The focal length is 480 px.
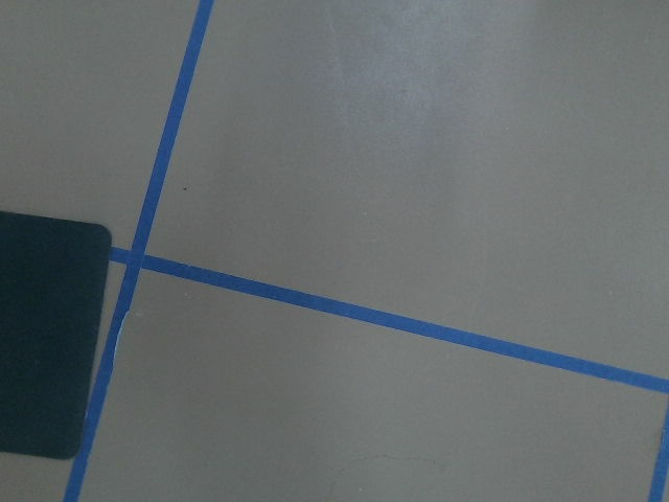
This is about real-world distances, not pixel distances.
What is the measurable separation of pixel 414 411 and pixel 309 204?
0.544 ft

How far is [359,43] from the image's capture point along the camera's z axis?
35.0 cm

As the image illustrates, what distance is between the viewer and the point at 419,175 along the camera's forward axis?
0.349m

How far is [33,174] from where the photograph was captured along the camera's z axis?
339 mm

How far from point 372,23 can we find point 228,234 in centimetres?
18.6

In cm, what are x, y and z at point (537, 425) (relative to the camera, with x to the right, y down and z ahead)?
(14.6, 12.7, 34.7)

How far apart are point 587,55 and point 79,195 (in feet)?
1.255

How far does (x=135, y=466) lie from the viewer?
0.335 meters

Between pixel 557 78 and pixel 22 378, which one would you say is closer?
pixel 22 378

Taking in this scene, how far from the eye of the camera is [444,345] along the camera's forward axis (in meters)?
0.346

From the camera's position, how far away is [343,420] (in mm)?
342

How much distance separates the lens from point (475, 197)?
350mm

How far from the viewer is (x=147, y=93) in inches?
13.51

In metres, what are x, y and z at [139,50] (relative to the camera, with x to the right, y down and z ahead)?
(-0.139, -0.142, 0.344)

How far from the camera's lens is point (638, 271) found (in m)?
0.353

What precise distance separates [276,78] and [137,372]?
230mm

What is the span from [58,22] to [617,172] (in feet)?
1.376

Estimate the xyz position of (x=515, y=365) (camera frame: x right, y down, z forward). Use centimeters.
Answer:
(13.1, 8.4, 34.8)

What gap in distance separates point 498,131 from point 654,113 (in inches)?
4.72
